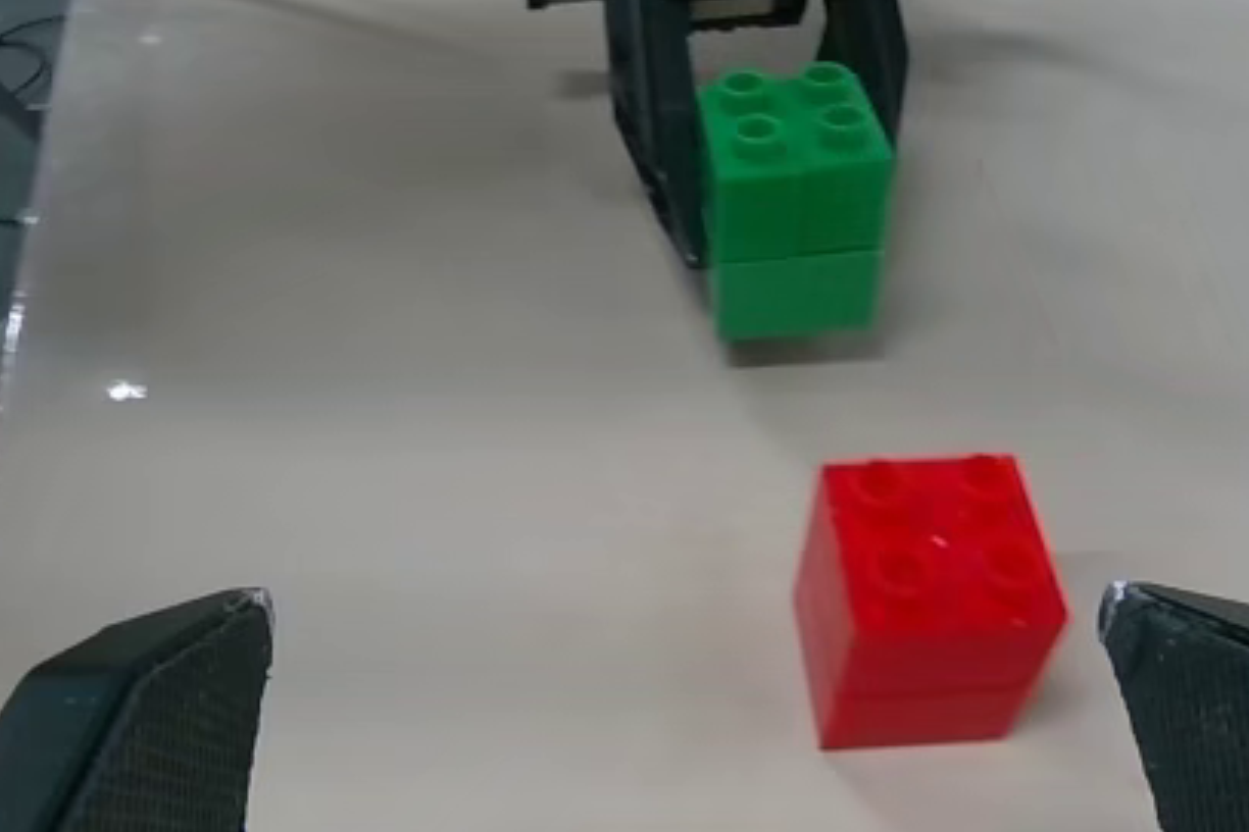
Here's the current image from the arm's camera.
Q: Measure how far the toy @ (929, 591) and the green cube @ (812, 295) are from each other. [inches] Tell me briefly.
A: Straight line: 3.1 in.
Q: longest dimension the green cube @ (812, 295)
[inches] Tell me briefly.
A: Estimated 1.2 in.
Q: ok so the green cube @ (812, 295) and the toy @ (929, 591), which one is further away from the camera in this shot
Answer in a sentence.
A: The green cube, it's more distant.
